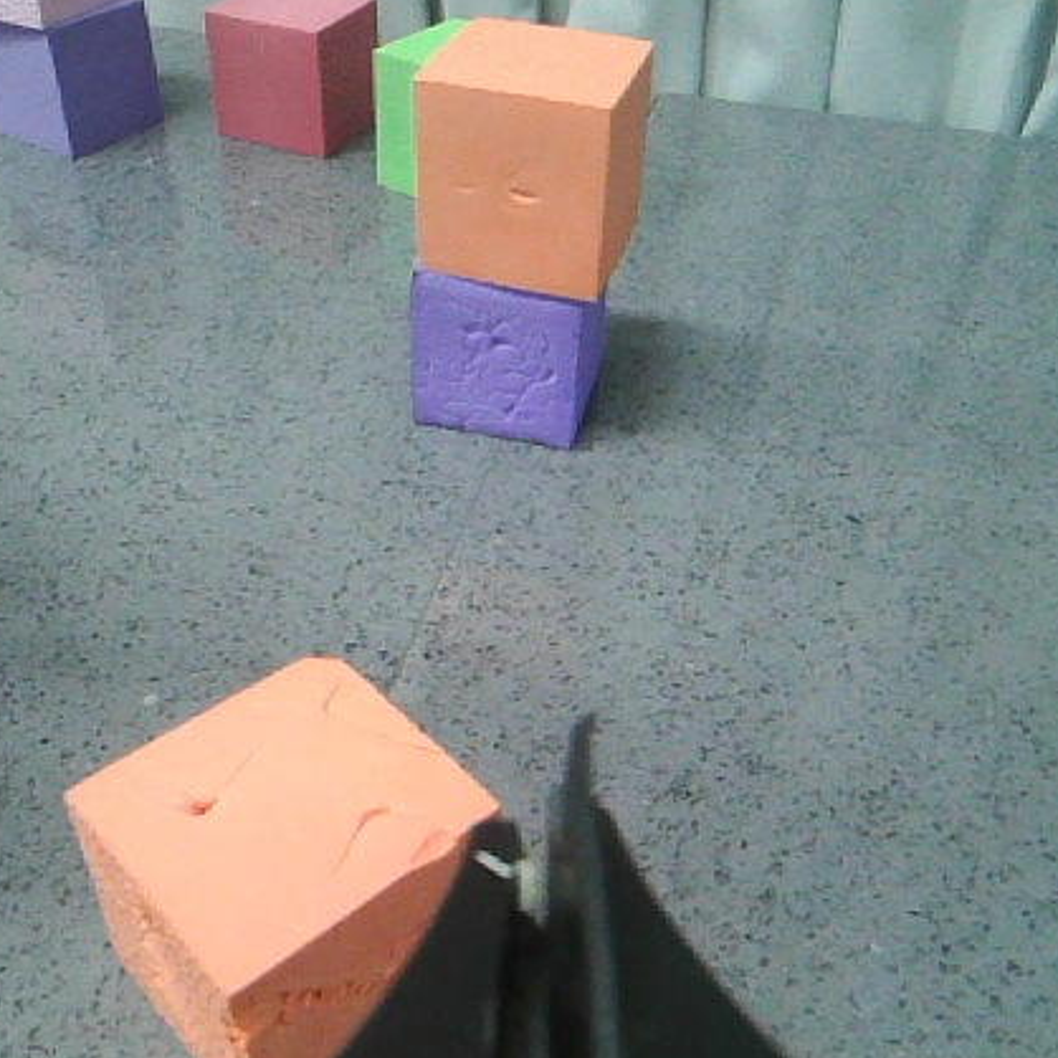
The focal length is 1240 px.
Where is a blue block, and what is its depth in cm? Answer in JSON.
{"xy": [69, 87], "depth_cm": 58.3}
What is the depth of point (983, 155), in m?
0.647
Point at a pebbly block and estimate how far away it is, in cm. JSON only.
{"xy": [504, 358], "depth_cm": 42.0}
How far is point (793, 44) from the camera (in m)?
0.668
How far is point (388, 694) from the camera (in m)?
0.348
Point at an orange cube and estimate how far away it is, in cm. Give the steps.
Location: (532, 112)
Edge pixels: (419, 145), (640, 170)
Size in the image = sqrt((640 - 419)^2 + (170 - 145)^2) = 222 px
True size ≈ 7.1 cm
Distance from the camera = focal length * true size / size in the image = 1240 * 7.1 / 222 = 39.7 cm
